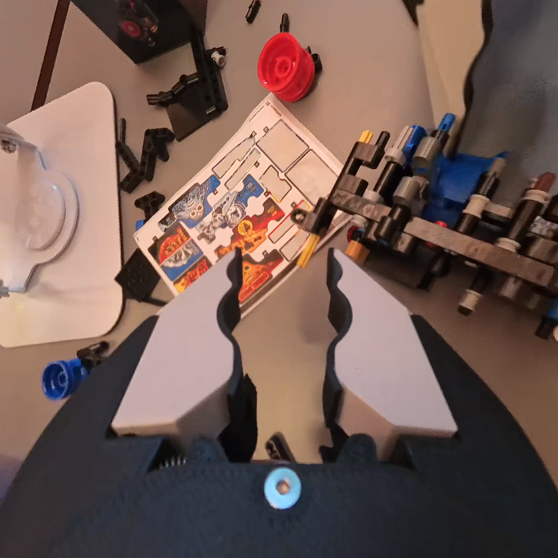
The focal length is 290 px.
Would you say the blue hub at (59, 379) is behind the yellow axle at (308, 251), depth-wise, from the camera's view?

yes

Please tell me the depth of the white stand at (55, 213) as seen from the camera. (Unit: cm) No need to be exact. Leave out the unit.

26

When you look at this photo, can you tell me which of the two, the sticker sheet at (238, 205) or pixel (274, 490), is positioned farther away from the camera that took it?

sticker sheet at (238, 205)

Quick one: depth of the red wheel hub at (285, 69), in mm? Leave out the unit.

191

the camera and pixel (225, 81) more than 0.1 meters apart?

yes

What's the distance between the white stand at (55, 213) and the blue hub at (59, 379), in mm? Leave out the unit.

139

